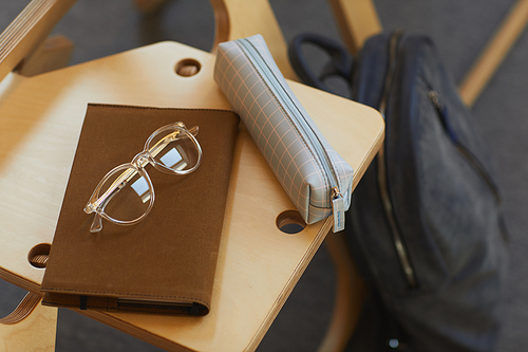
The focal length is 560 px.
In three-dimensional space, how far apart are the pencil case at 284,130 and the eyeglasses at 135,181?
A: 5.6 inches
B: 3.6 inches
C: 8.8 inches
A
What's the range from the camera to the brown leather notebook at 152,242?
A: 19.2 inches
B: 53.0 inches
C: 31.9 inches
D: 88.2 inches
A
Which is nearer in depth, the eyeglasses at 135,181 or the backpack zipper at 383,170?
A: the eyeglasses
B: the backpack zipper
A
camera to the spot at pixel 0,71 longer than camera to the spot at pixel 56,267?
A: No
B: Yes
B
Determine the distance from the spot at pixel 56,267 to the backpack zipper at 383,170.
A: 6.2 inches
B: 23.7 inches
C: 9.7 inches
D: 15.2 inches
D
In terms of distance to the camera, which is greater: the spot at pixel 313,291 or the pencil case at 284,130?
A: the spot at pixel 313,291
B: the pencil case at 284,130
A
